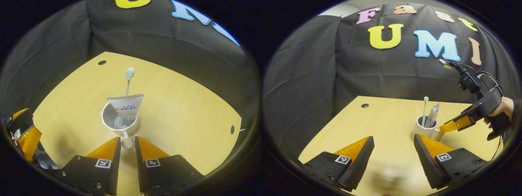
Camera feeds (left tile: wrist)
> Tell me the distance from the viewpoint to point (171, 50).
34.3 centimetres
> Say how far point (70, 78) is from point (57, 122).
34.7 centimetres
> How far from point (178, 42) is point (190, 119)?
39.5 centimetres
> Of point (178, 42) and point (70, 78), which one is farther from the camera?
point (70, 78)
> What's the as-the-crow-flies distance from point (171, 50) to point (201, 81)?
23.7 centimetres
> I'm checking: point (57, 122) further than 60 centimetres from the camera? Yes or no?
no
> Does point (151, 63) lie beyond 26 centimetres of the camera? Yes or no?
yes
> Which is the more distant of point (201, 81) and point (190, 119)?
point (201, 81)
